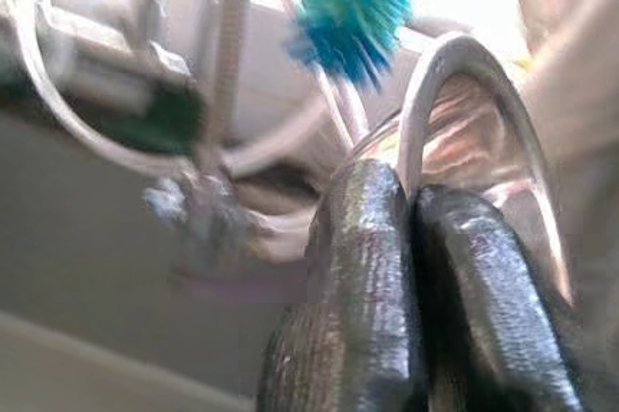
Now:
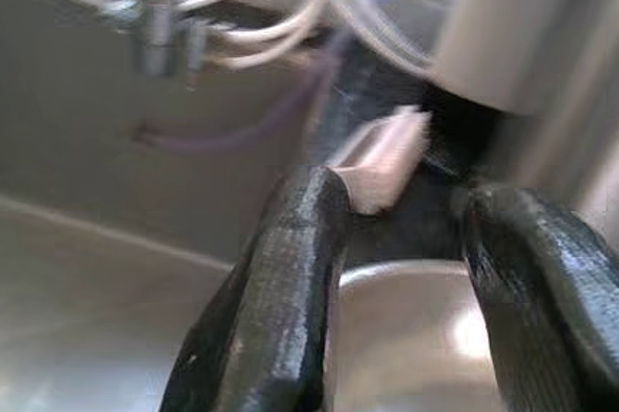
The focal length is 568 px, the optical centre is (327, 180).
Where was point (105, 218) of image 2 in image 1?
[134, 351]
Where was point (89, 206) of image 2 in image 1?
[119, 339]
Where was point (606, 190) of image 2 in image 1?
out of view
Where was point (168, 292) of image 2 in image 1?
out of view
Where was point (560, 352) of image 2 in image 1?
on the gripper
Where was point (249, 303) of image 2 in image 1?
on the gripper
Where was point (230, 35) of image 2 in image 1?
[270, 225]
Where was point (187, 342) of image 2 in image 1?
on the gripper
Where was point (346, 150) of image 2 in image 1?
hidden
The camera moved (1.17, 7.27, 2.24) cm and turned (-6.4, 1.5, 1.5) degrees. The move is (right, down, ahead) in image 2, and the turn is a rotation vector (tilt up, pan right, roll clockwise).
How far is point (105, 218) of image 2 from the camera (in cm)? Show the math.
In image 1: (134, 351)
Lens distortion: small
Corrected for the turn = (134, 351) rotated by (6.4, -1.5, -1.5) degrees = (126, 290)
Disparity in y = 290 - 218 = 72 px
Pixels from centre = 290 - 180 = 110 px
Depth = (focal length * move down - pixels from centre * move ahead) / disparity = (568 * 7.27 - 110 * 2.24) / 72 = (4129.36 - 246.4) / 72 = 3882.96 / 72 = 53.9 cm
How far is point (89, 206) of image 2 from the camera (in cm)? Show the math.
In image 1: (119, 339)
Lens distortion: small
Corrected for the turn = (119, 339) rotated by (6.4, -1.5, -1.5) degrees = (111, 279)
Disparity in y = 279 - 206 = 73 px
Pixels from centre = 279 - 180 = 99 px
Depth = (focal length * move down - pixels from centre * move ahead) / disparity = (568 * 7.27 - 99 * 2.24) / 73 = (4129.36 - 221.76) / 73 = 3907.6 / 73 = 53.5 cm
